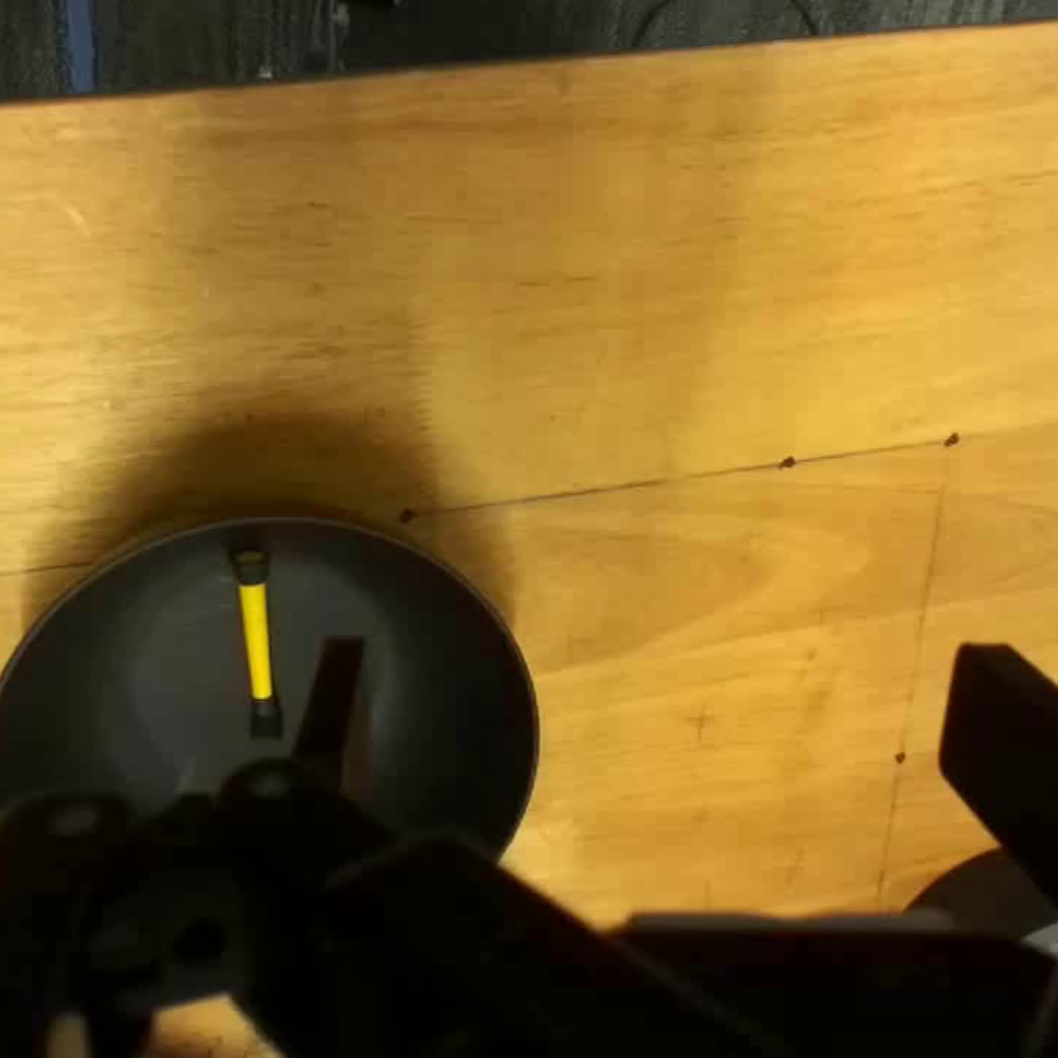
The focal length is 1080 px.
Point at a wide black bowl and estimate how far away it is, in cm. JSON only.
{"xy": [119, 700], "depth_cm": 37.5}
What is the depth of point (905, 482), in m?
0.42
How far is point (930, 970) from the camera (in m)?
0.09
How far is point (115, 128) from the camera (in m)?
0.31
